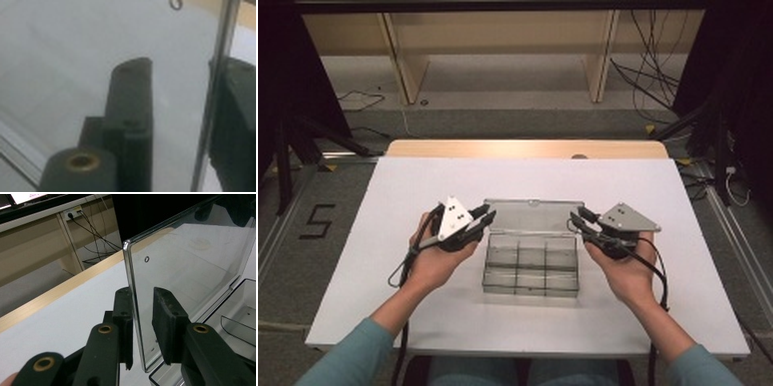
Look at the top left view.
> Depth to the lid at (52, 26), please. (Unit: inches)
5.4 inches
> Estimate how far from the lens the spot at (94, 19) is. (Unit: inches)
4.2 inches
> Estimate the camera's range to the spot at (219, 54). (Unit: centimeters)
8.1 centimeters
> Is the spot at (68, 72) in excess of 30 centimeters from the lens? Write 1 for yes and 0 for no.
0
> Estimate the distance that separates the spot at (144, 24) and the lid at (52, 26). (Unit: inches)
2.1 inches
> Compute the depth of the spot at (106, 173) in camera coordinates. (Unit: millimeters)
68 millimeters
